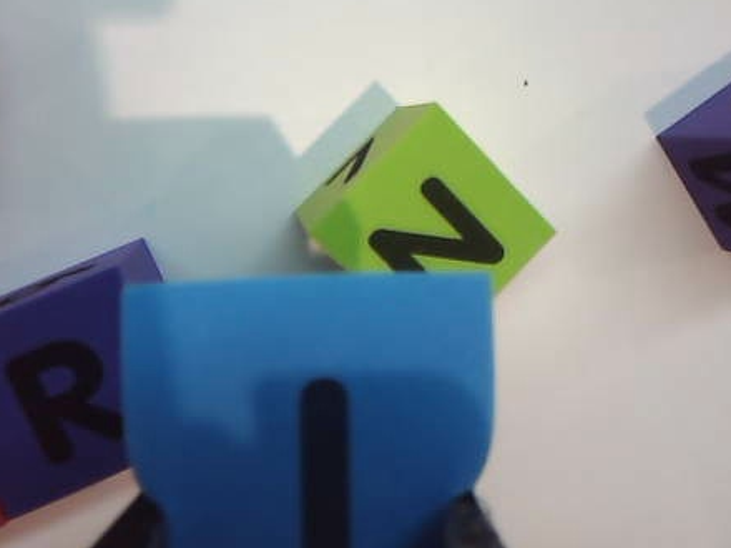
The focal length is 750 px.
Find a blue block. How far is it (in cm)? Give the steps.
Location: (308, 412)
Edge pixels: (129, 441), (490, 436)
Size in the image = sqrt((490 - 129)^2 + (441 - 436)^2) = 361 px
Real size ≈ 4.7 cm
Distance = focal length * real size / size in the image = 750 * 4.7 / 361 = 9.8 cm
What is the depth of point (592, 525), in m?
0.28
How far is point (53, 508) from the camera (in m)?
0.24
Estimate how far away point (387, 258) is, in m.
0.20
